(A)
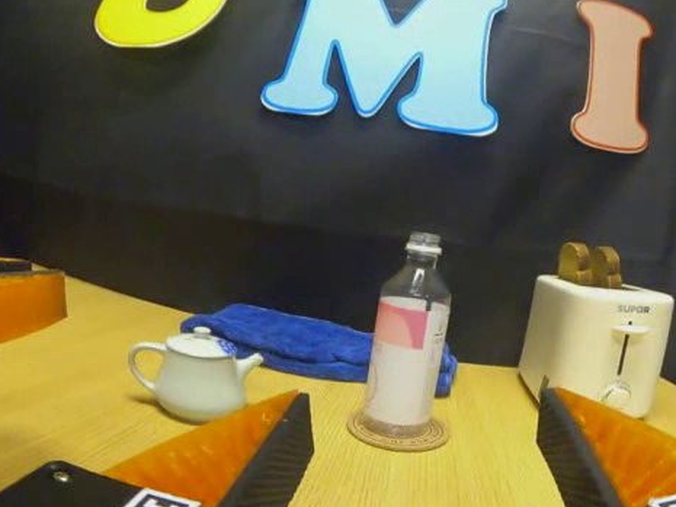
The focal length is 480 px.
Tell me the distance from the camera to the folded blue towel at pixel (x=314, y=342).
~0.497 meters
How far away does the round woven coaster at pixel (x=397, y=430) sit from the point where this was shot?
~0.340 meters
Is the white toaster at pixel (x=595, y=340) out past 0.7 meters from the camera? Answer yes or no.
no
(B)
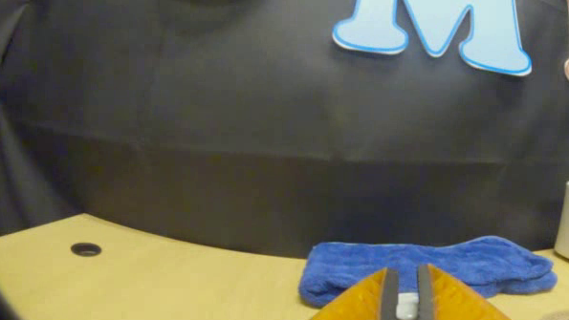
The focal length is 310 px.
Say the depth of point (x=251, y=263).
~0.477 meters
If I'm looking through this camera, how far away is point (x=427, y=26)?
~0.436 meters
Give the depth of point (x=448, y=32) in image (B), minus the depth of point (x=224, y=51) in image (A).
-0.156 meters
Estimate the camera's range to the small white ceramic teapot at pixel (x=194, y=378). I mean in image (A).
~0.322 meters
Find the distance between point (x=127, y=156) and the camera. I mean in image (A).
~0.618 meters
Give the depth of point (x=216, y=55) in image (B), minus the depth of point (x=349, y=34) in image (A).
-0.074 meters
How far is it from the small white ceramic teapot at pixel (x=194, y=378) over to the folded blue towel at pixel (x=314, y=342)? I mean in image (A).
~0.194 meters
